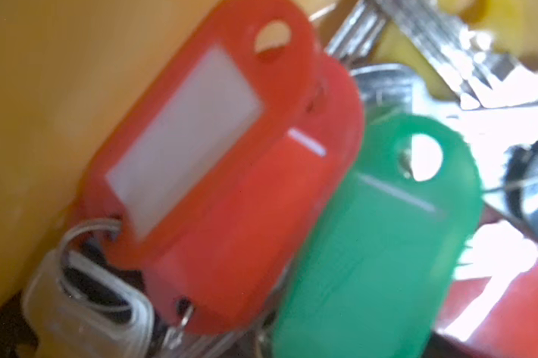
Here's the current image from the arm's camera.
Operator: How wide does the hand have to open to take the red-tagged key at (229, 96)?
Robot: 22 mm
Operator: How long is the red-tagged key at (229, 96) at its longest point?
Robot: 44 mm
